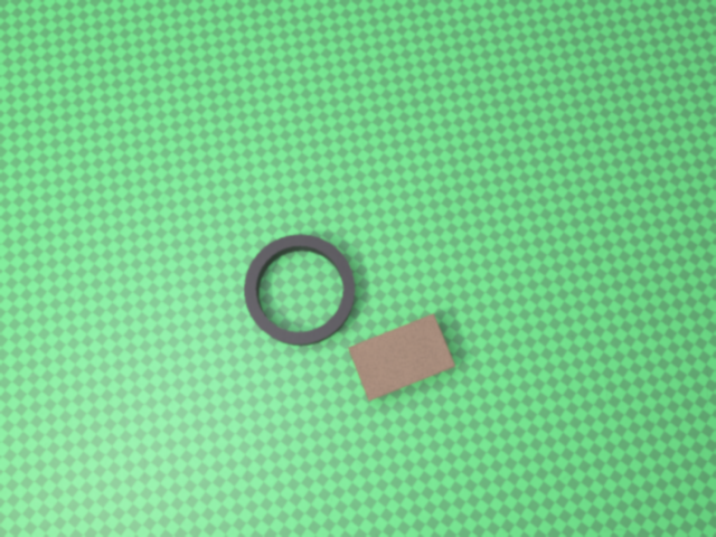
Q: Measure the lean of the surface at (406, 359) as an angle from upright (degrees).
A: 90°
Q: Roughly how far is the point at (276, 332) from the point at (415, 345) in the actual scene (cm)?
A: 12 cm
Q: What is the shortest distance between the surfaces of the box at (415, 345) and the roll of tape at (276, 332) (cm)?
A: 2 cm
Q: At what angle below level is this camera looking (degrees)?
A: 80°
